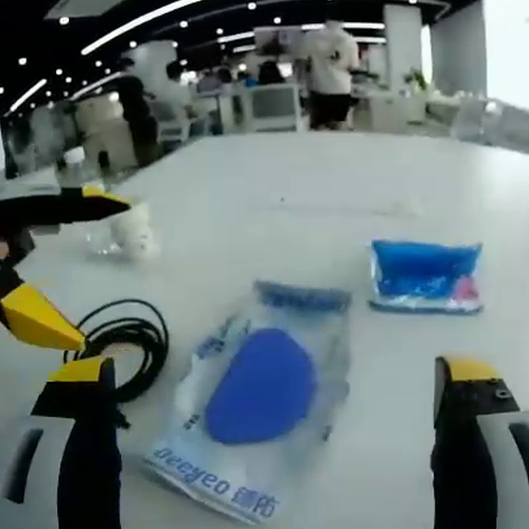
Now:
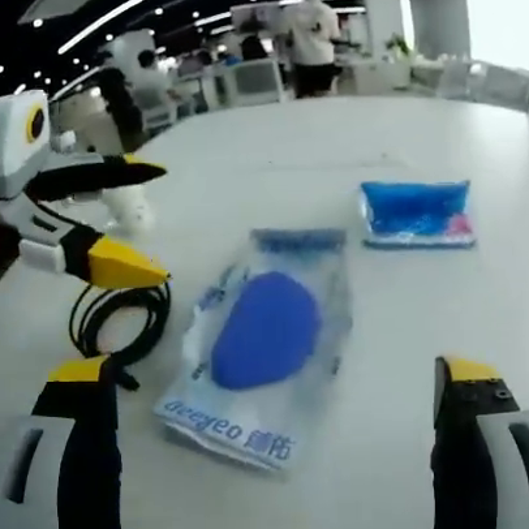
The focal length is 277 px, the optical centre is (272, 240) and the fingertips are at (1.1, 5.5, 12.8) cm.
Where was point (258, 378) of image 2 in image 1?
[249, 435]
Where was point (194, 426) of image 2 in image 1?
[183, 477]
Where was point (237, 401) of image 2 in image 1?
[227, 456]
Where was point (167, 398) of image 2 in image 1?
[157, 445]
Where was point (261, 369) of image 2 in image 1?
[253, 427]
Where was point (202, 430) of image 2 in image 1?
[190, 483]
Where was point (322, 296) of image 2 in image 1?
[321, 359]
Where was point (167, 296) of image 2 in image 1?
[165, 338]
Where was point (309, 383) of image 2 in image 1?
[299, 446]
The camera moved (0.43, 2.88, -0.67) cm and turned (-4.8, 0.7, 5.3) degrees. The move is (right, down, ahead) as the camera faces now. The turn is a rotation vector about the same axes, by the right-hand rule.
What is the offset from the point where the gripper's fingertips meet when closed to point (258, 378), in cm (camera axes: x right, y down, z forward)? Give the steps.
Match in image 1: (249, 435)
Lens distortion: too large to triangulate
Depth by eye ≈ 17.3 cm
Right of the camera ≈ -1.0 cm
Down from the camera ≈ 9.4 cm
Offset = (right, down, depth) - fingertips = (-1.0, 9.4, 17.3) - (1.1, 5.5, 12.8) = (-2.1, 3.9, 4.5) cm
Is that point where the fingertips would close? no
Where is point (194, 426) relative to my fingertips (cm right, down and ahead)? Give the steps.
Match in image 1: (183, 477)
Lens distortion: too large to triangulate
Depth by eye ≈ 13.7 cm
Right of the camera ≈ -4.8 cm
Down from the camera ≈ 11.4 cm
Offset = (right, down, depth) - fingertips = (-4.8, 11.4, 13.7) - (1.1, 5.5, 12.8) = (-5.9, 5.9, 0.9) cm
Is that point where the fingertips would close? no
